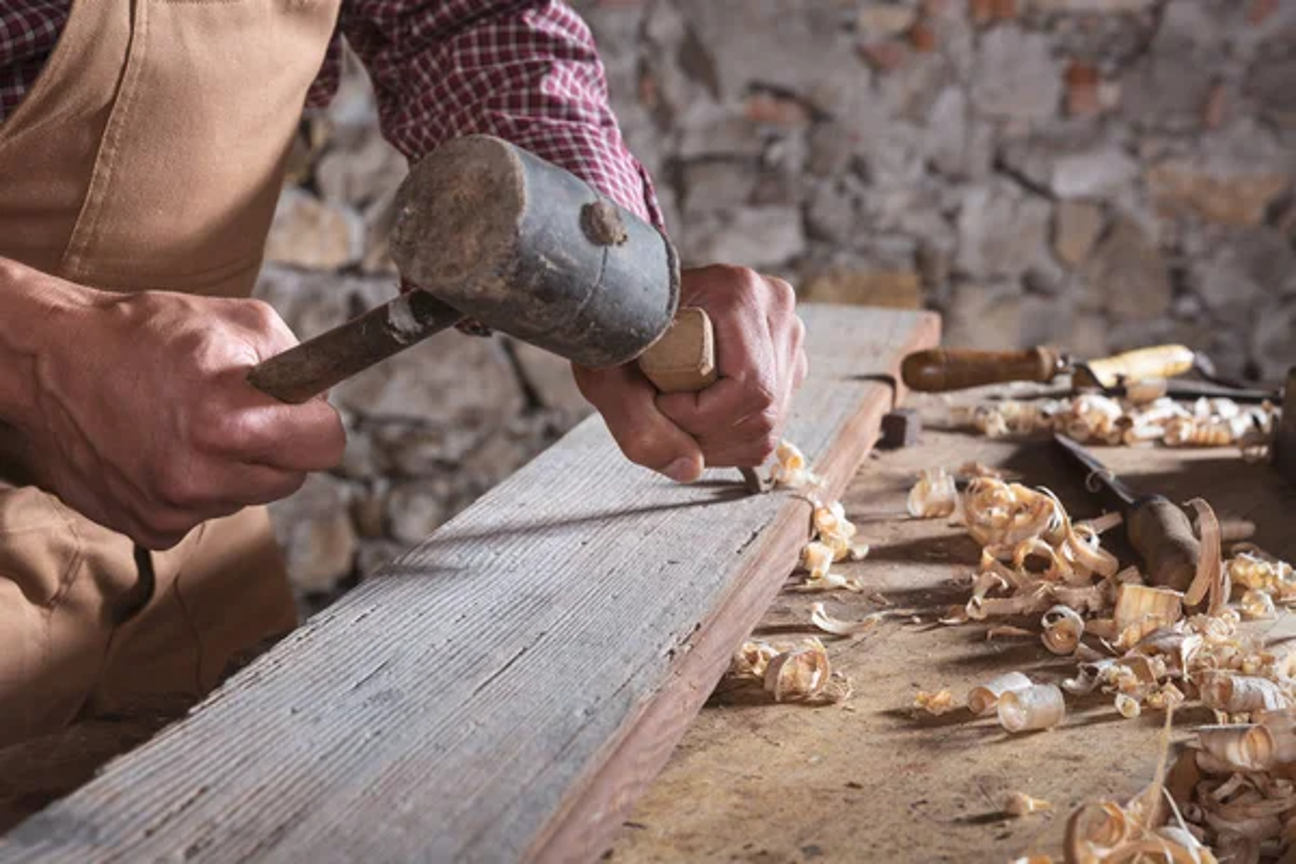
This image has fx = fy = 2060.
The range from the camera to the chisel blade seen at 1098,476 is 51.5 in.
The spot at pixel 221,489 sits 41.0 in from the camera.
The z-distance from the camera to the spot at pixel 199,446 is 40.3 in.
In this photo, of the spot at pixel 186,143 and the spot at pixel 452,208, the one closer to the camera is the spot at pixel 452,208.
